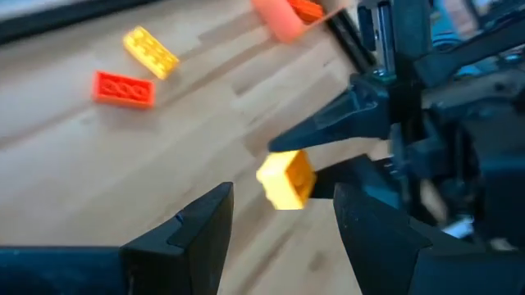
Measured in 3D, the distance from the red block seen at (119,90) to the yellow block seen at (285,173) is 10.2 inches.
From the camera's viewpoint, the farther of the red block seen at (119,90) and the yellow block seen at (285,173) is the red block.
A grasp on the red block seen at (119,90) requires a jaw opening of about 1.4 inches.
